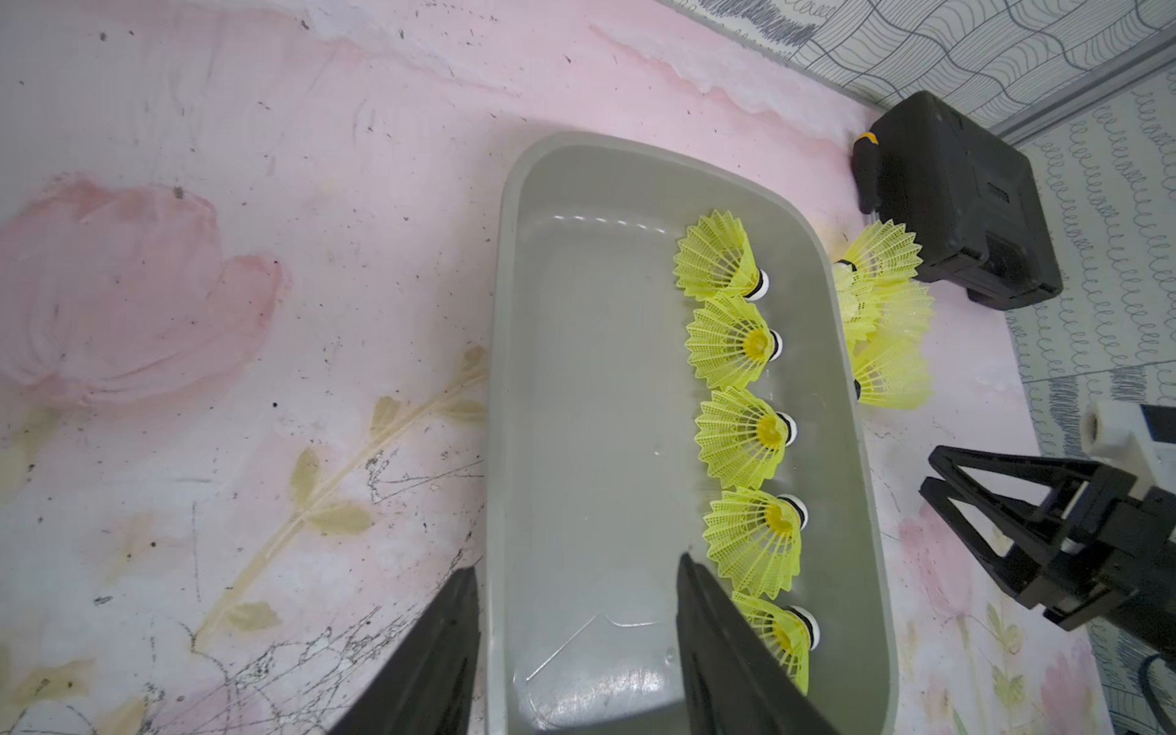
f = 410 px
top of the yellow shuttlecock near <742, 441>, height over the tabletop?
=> about 3.6 cm
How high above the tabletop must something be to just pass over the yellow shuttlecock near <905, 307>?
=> about 5.5 cm
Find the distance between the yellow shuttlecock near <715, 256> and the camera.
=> about 31.5 cm
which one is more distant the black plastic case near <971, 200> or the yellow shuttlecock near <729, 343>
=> the black plastic case
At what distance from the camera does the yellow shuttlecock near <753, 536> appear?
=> about 29.8 cm
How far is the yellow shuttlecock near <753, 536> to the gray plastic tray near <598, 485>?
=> about 12.6 cm
